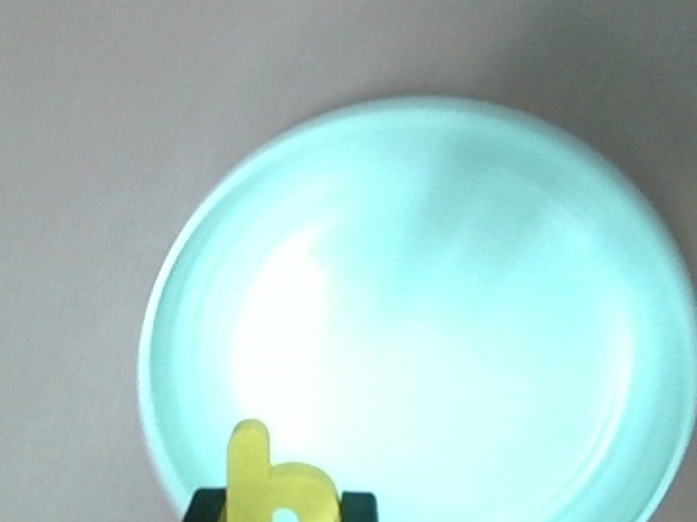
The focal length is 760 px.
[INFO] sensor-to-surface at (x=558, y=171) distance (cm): 25.7
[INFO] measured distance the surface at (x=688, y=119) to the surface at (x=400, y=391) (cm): 14.5
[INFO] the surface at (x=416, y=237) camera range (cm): 28.1
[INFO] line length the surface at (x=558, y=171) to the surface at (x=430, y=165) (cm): 4.4
